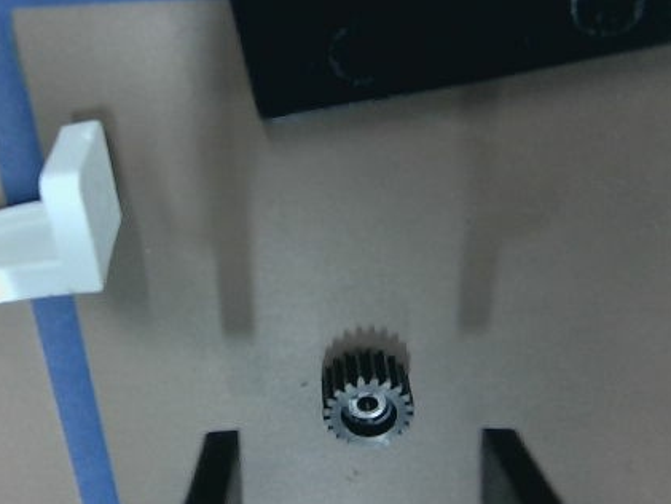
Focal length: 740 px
Query: What is the true 3D distance from the spot at [545, 396] to the spot at [463, 490]?
(a) 4 centimetres (b) 2 centimetres (c) 7 centimetres
Result: (a)
Query: Where along the depth axis is the spot at [421, 241], counting from the camera?
(a) 17 centimetres (b) 8 centimetres
Result: (a)
Query: Which is at less depth: the spot at [545, 396] or the spot at [21, 217]?
(a) the spot at [545, 396] (b) the spot at [21, 217]
Result: (b)
Query: Where along the depth axis is the spot at [463, 490], counting from the camera?
(a) 20 centimetres (b) 41 centimetres
Result: (a)
Query: Find the depth of the spot at [252, 216].
(a) 8 centimetres (b) 4 centimetres (c) 16 centimetres (d) 2 centimetres
Result: (c)
